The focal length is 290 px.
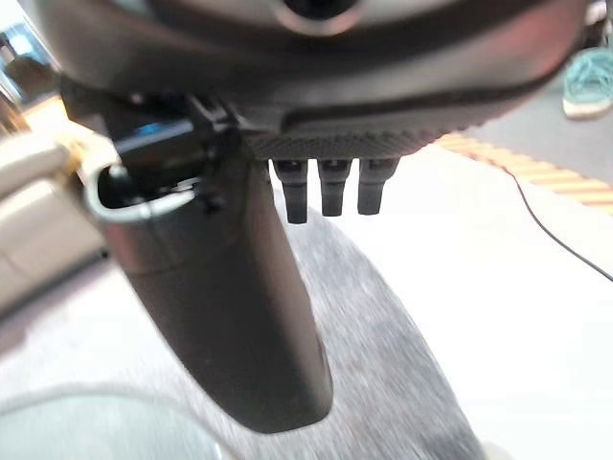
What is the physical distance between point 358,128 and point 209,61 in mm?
28

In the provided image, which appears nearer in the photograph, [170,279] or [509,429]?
[170,279]

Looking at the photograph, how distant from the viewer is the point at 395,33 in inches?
1.56

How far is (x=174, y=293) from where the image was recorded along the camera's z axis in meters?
0.056

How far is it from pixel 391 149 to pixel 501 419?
0.337m

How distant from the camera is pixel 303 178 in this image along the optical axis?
122 mm

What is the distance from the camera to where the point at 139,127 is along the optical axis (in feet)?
0.162

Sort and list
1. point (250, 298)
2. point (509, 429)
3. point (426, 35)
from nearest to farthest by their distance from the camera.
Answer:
point (426, 35), point (250, 298), point (509, 429)

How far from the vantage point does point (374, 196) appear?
0.440 feet

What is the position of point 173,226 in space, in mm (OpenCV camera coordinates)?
(-23, -2, 51)

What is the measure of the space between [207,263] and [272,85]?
0.109 ft

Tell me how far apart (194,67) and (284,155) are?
0.097ft

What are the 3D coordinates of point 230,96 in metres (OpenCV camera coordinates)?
(-0.012, -0.024, 0.048)

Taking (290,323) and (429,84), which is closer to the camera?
(429,84)

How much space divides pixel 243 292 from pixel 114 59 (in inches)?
1.77

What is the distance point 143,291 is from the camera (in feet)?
0.185

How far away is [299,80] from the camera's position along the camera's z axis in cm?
4.5

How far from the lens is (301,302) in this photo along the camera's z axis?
78mm

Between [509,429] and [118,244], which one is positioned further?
[509,429]

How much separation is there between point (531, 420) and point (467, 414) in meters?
0.054

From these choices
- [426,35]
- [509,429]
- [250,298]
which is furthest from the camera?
[509,429]

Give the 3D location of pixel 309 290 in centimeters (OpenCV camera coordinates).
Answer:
(1.0, 8.8, 49.9)

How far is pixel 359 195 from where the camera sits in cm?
13.7
